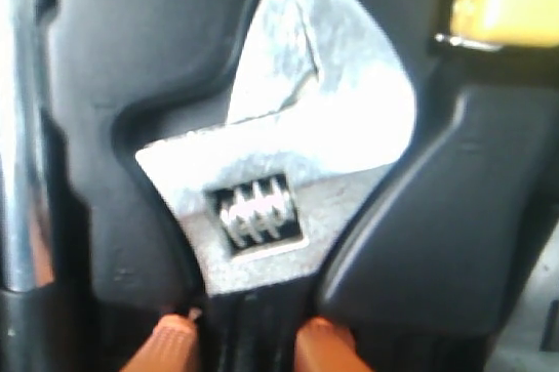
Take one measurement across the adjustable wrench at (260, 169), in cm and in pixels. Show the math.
Real size ≈ 5.3 cm
Edges: (195, 253), (374, 22)
Size in pixels = √((374 - 195)² + (253 - 22)²) = 292 px
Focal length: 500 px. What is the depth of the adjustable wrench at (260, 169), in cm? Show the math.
Distance = focal length · real size / size in pixels = 500 · 5.3 / 292 = 9.1 cm
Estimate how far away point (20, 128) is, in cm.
9.7
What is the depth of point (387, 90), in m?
0.087
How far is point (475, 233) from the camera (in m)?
0.095
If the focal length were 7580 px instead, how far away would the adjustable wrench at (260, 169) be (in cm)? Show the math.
Distance = focal length · real size / size in pixels = 7580 · 5.3 / 292 = 137.6 cm
